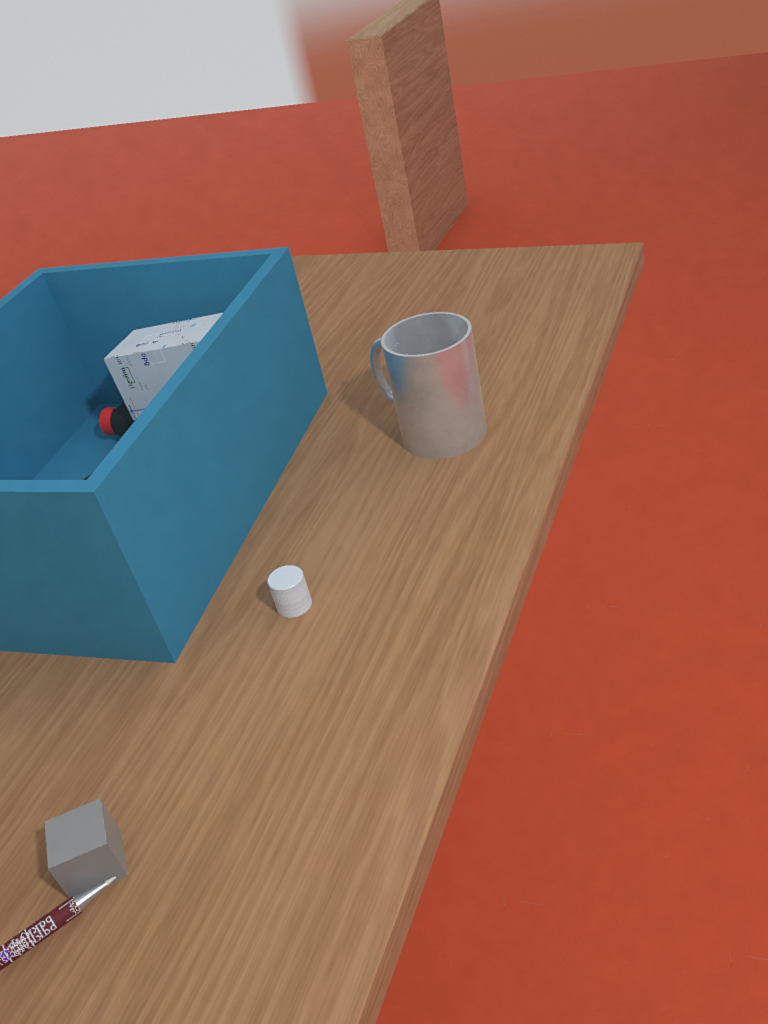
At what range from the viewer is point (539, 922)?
128.7 centimetres

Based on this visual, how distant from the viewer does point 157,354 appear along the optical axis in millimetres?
911

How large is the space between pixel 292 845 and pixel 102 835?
11.6cm

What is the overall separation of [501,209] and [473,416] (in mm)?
2736

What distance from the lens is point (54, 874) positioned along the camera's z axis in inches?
22.32

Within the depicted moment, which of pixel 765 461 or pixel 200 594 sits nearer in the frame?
pixel 200 594

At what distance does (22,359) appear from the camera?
98.4cm

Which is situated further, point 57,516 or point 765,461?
point 765,461

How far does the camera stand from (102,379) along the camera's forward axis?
1.09 metres

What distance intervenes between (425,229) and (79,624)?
2619 mm

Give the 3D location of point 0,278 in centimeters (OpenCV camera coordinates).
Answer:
(-158.6, -96.6, 387.3)

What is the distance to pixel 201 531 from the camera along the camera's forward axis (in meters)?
0.77

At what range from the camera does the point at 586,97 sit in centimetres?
428.2

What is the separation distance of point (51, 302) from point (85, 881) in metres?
0.67

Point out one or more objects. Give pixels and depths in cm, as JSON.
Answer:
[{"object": "cylinder", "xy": [289, 591], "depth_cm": 73.5}]

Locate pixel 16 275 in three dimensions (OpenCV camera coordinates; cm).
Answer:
(-151.7, -97.6, 386.4)

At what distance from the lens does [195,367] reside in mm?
762

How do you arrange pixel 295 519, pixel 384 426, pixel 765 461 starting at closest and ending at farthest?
pixel 295 519
pixel 384 426
pixel 765 461
